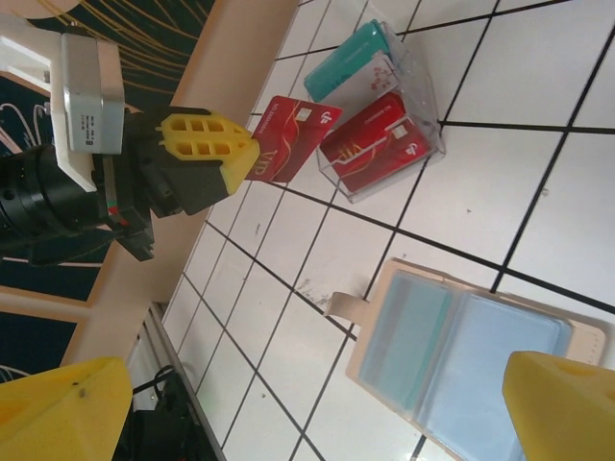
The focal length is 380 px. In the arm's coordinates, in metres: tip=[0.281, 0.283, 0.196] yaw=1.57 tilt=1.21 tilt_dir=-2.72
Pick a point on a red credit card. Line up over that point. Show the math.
Red credit card: pixel (289, 140)
Going straight down, the gripper lands at: (572, 420)
Error right in the image: about -0.081 m
Error up in the image: about 0.180 m
Image right, in the arm's axes = (cos(yaw), sin(yaw)) = (cos(1.57), sin(1.57)) = (0.001, 1.000)
Image up, in the arm's axes = (-sin(yaw), cos(yaw)) = (-1.000, 0.001)
Move = error right * image right + error up * image up = -0.081 * (0.001, 1.000) + 0.180 * (-1.000, 0.001) = (-0.180, -0.081) m
Target = tip + move = (0.281, 0.283) + (-0.180, -0.081) = (0.101, 0.202) m
Length of the move = sqrt((-0.180)^2 + (-0.081)^2) = 0.197 m
Lined up before the move (within 0.02 m)? 0.197 >= 0.02, so no
